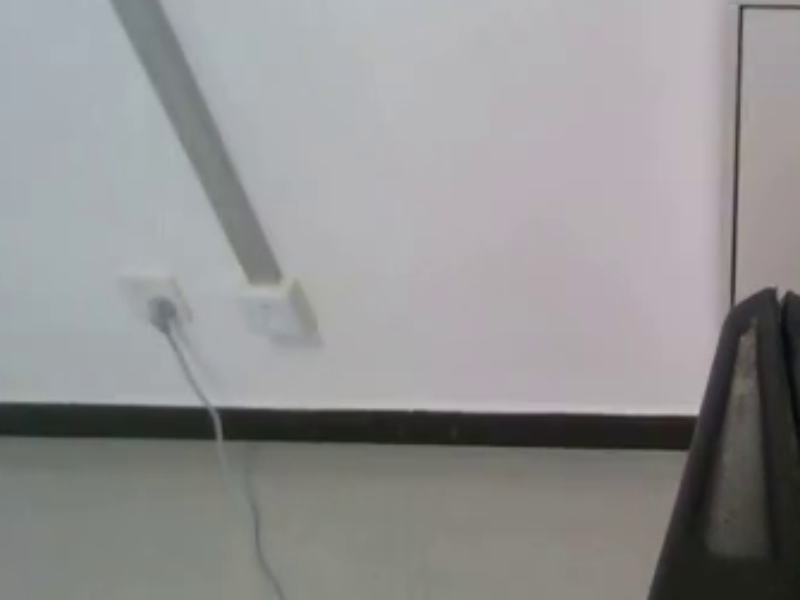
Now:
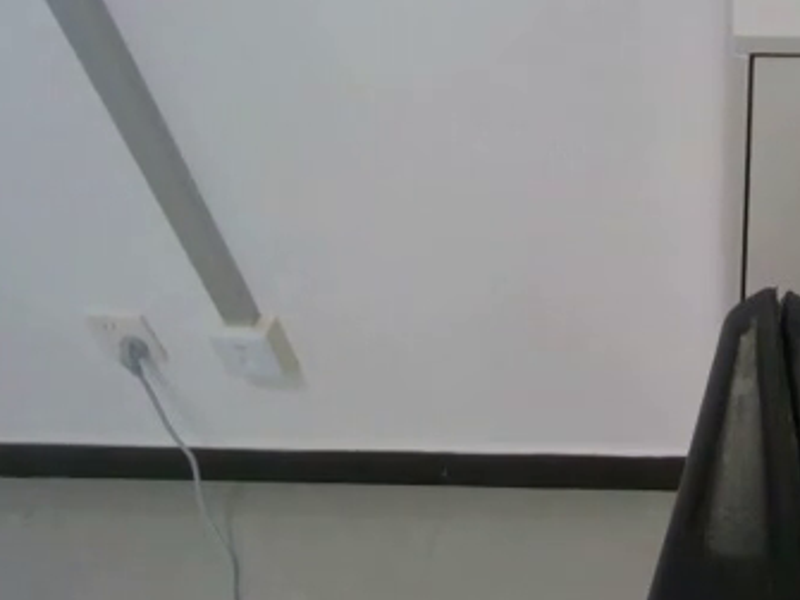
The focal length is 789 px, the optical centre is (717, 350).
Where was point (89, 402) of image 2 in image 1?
[117, 363]
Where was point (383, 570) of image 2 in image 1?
[396, 521]
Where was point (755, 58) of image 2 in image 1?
[745, 9]
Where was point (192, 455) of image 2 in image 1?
[216, 414]
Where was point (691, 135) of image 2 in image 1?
[688, 101]
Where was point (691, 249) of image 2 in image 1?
[688, 212]
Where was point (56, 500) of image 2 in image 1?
[83, 459]
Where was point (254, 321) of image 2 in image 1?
[276, 281]
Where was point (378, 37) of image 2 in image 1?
[400, 8]
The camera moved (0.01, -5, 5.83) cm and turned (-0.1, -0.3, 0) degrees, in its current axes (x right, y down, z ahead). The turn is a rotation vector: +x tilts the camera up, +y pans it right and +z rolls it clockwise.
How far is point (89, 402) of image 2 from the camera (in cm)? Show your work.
Same point in image 1: (117, 363)
Lens distortion: small
With the camera's turn undone = (117, 363) rotated by (0.1, 0.3, 0) degrees = (124, 362)
Shift in y = 362 - 402 = -40 px
Pixels from centre = 362 - 350 = 12 px
Depth = (focal length * move down - pixels from centre * move ahead) / shift = (789 * (-5) - 12 * 5.83) / (-40) = (-3945 - 69.96) / (-40) = -4014.96 / (-40) = 100.4 cm
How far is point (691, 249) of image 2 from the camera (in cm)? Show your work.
Same point in image 1: (688, 212)
Lens distortion: small
With the camera's turn undone = (688, 212) rotated by (0.1, 0.3, 0) degrees = (692, 211)
Shift in y = 211 - 249 = -38 px
Pixels from centre = 211 - 350 = -139 px
Depth = (focal length * move down - pixels from centre * move ahead) / shift = (789 * (-5) - (-139) * 5.83) / (-38) = (-3945 - (-810.37)) / (-38) = -3134.63 / (-38) = 82.5 cm
